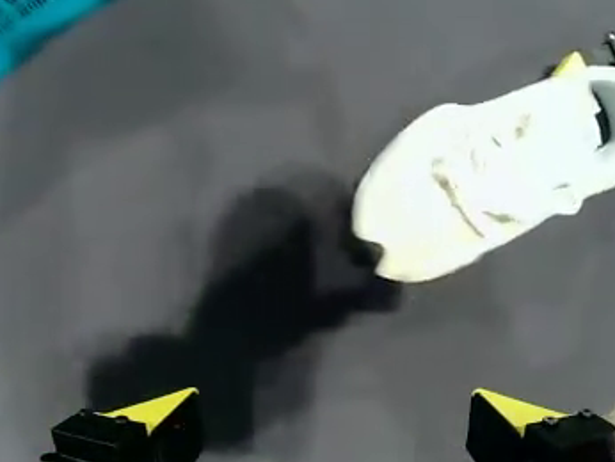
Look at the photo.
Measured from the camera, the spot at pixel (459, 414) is 0.291 m away.
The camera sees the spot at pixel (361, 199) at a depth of 0.238 m.
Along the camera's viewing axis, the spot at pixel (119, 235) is 0.266 m out.
